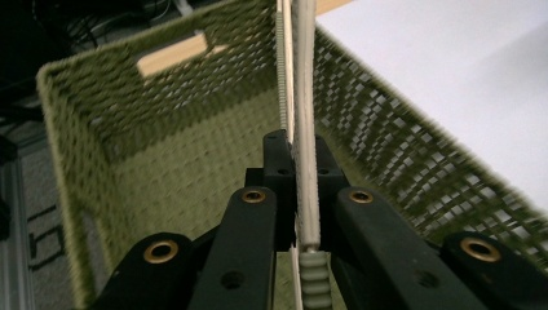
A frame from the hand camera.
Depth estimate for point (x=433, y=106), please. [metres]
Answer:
0.365 metres.
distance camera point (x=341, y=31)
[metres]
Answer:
0.454 metres.
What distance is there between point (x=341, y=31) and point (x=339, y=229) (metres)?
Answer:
0.444 metres.
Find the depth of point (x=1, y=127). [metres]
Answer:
1.207 metres.
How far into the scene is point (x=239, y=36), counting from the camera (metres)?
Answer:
0.345 metres.
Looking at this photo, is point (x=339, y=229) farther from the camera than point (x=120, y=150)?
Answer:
No.
